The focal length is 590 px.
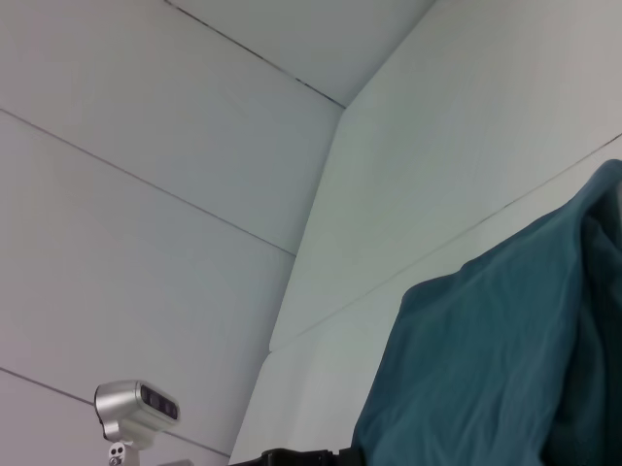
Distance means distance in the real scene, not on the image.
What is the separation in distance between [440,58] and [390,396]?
55.5 centimetres

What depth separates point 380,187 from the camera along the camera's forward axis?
87.6 centimetres

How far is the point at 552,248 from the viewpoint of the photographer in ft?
1.446

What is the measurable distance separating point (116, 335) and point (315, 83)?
0.664 metres

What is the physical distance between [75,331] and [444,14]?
0.791 metres

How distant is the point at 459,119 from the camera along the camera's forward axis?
72.3 centimetres

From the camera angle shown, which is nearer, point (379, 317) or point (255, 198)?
point (379, 317)

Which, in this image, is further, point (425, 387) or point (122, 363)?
point (122, 363)

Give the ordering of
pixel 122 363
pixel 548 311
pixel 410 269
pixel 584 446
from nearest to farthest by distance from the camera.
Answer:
pixel 584 446 < pixel 548 311 < pixel 410 269 < pixel 122 363

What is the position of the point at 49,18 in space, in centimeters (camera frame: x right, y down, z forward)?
(-47.4, -38.5, 105.2)

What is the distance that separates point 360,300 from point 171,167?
51.0 centimetres

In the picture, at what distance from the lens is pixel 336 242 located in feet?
3.110

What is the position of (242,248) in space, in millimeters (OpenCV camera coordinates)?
(-140, 22, 1103)

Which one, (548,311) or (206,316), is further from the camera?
(206,316)

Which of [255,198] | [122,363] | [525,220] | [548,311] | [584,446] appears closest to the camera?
[584,446]

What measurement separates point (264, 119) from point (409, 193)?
1.739ft

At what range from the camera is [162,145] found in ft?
3.564

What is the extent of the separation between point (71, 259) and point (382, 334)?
57.3cm

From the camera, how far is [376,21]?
44.15 inches

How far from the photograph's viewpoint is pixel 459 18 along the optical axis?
2.970 feet

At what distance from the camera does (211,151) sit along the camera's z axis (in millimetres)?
1128

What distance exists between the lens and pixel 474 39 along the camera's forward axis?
0.804 metres

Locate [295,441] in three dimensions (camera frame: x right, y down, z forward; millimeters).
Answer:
(-26, 252, 727)
